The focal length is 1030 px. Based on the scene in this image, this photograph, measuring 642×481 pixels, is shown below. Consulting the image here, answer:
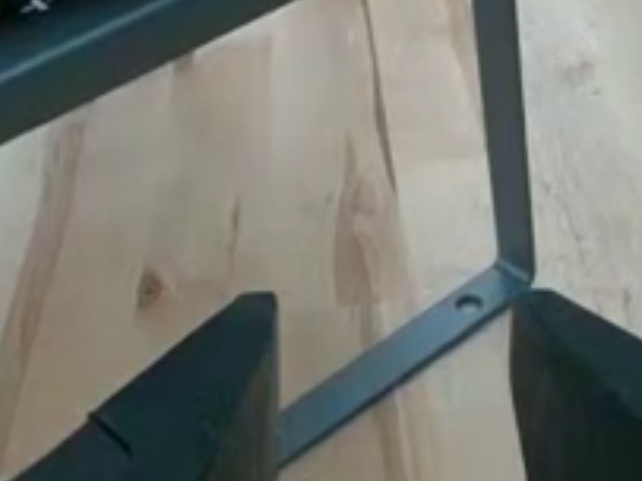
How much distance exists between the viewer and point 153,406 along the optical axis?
7.8 centimetres

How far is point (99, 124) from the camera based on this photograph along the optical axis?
403 mm

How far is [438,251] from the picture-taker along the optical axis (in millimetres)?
314

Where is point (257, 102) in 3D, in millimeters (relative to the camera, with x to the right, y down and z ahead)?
(-25, -54, 396)

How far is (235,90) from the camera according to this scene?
0.406 metres

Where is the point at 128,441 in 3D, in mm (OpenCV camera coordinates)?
(-13, 14, 72)

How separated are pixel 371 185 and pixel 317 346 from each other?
71 millimetres

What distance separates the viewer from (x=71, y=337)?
0.320m

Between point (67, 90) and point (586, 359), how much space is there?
0.121 metres

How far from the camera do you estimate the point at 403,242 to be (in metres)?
0.320

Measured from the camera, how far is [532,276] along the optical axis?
299mm

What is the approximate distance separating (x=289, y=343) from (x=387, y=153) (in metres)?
0.088

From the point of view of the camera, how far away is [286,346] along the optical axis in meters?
0.299

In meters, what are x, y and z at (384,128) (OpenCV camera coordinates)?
(0.022, -0.041, 0.367)

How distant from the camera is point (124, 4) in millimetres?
186
